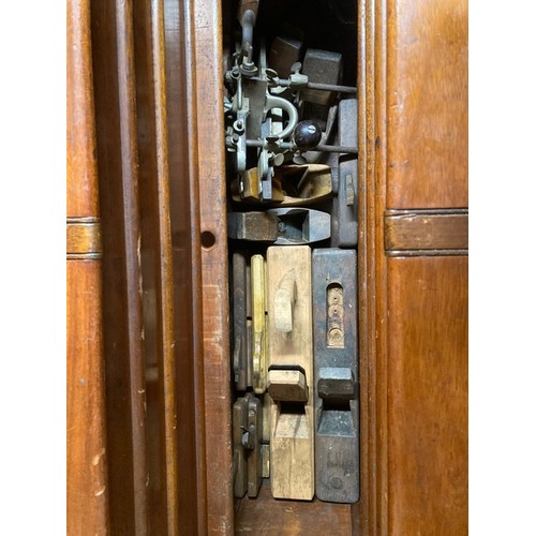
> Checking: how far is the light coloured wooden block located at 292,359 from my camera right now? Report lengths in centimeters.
Approx. 80.2 cm.
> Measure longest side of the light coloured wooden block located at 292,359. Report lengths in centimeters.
Approx. 42.0 cm.
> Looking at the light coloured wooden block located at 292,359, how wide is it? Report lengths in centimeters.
Approx. 6.8 cm.
